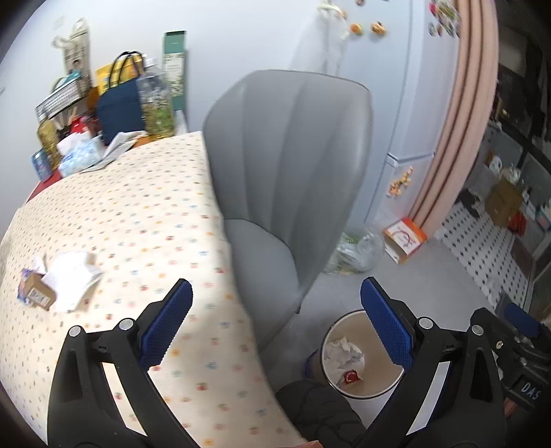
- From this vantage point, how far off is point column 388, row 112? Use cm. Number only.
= 68.5
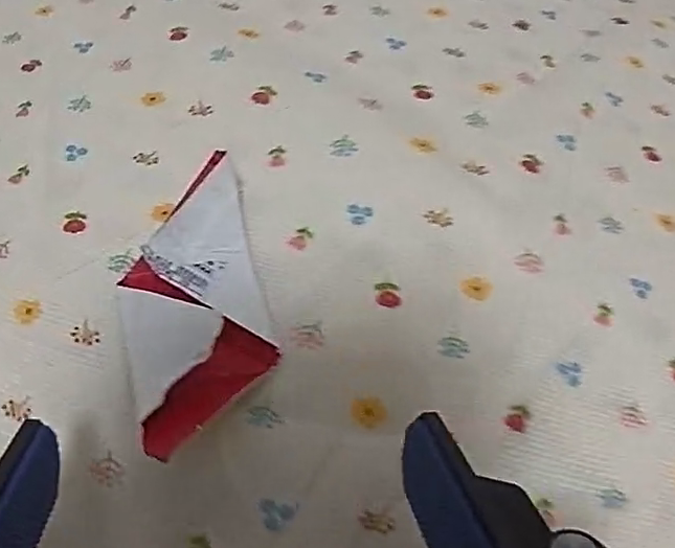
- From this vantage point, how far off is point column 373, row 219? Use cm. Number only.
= 17.9
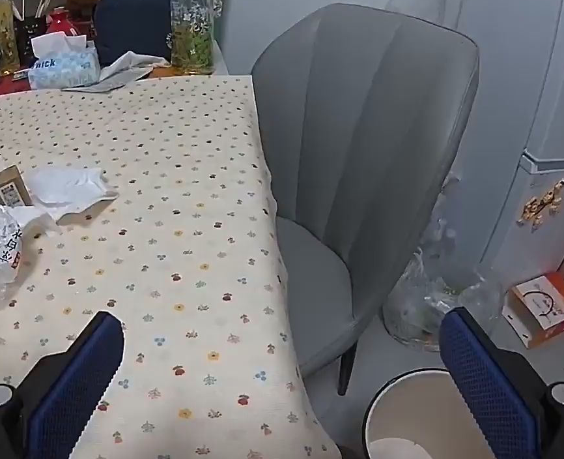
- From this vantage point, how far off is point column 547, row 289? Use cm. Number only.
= 115.9
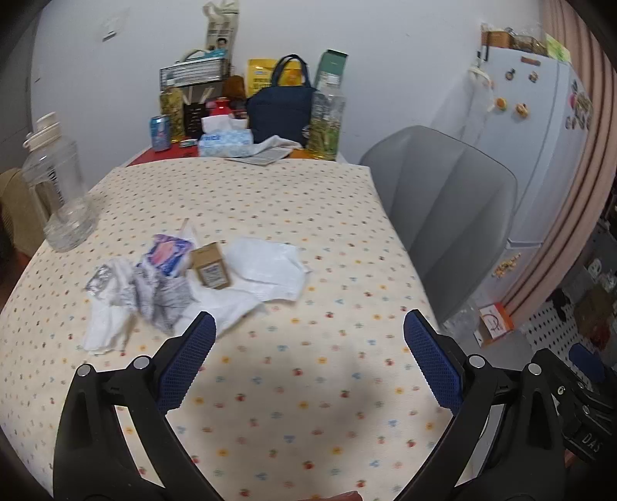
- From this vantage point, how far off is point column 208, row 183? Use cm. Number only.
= 43.5
